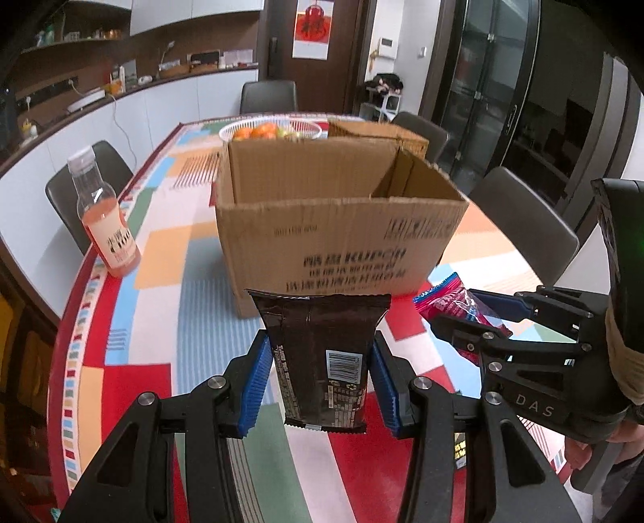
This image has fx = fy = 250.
the open cardboard box at column 338, row 233 distance from viewpoint (millimeters): 201
the pink bag at column 455, row 306 camera depth (millimeters): 155
distance camera to point column 379, row 284 (millimeters): 279
dist point column 503, row 317 to point column 238, row 298 (millimeters): 238
line length the open cardboard box at column 338, row 233 to the dark brown snack packet at column 322, row 354 (millimeters): 117
camera depth of the dark brown snack packet at column 322, row 354 (millimeters): 107
